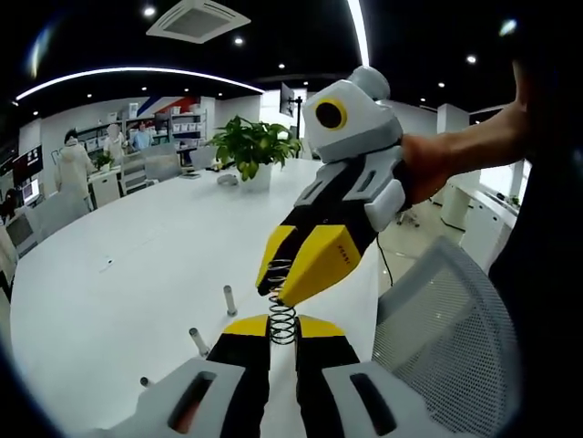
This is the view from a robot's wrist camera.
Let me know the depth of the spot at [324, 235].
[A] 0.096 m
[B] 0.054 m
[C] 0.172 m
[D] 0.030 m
A

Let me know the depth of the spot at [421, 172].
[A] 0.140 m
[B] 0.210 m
A

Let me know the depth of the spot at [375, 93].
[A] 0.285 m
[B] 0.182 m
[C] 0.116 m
C

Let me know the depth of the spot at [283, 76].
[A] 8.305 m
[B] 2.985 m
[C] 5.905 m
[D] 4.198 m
D

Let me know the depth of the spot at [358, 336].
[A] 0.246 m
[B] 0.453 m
A

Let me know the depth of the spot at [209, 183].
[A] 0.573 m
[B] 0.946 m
B

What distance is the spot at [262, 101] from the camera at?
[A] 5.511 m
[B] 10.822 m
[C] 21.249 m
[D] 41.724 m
A

